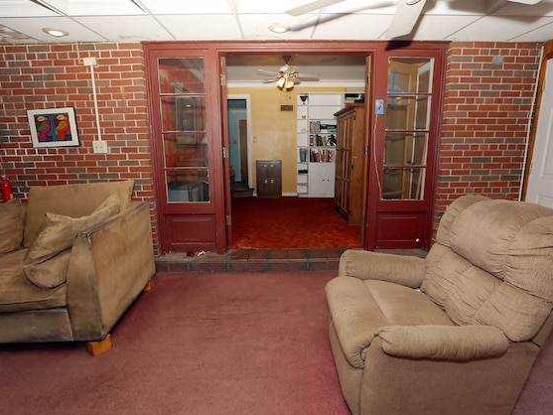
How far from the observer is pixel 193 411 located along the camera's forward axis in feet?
5.07

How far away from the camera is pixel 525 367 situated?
1.28 metres

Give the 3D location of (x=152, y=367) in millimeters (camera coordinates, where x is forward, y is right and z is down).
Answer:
(1862, -734, 951)

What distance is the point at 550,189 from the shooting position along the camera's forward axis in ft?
9.45

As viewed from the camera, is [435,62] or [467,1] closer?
[467,1]

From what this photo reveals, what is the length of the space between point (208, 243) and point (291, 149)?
4.03m

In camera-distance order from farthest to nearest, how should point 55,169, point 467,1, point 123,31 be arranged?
point 55,169 > point 123,31 > point 467,1

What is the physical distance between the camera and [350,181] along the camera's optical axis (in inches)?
182

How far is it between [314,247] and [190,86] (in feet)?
7.24

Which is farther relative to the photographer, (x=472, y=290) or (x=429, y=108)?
(x=429, y=108)

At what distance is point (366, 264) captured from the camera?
1967mm

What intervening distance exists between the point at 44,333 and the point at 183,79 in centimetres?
250

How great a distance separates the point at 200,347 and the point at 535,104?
3.82 m

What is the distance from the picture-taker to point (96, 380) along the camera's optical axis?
1.76 m

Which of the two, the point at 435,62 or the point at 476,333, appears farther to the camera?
the point at 435,62

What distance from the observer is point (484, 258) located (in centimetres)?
147

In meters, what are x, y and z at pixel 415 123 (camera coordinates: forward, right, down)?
(3.30, 1.49, -0.90)

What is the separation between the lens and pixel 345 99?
6.55m

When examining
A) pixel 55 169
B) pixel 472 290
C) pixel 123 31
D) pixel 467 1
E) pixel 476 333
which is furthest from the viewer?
pixel 55 169

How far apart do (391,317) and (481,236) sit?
23.5 inches

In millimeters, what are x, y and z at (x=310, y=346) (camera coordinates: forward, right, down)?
(2015, 221, 906)

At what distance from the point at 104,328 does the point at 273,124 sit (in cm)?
560

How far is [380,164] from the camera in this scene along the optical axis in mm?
3288
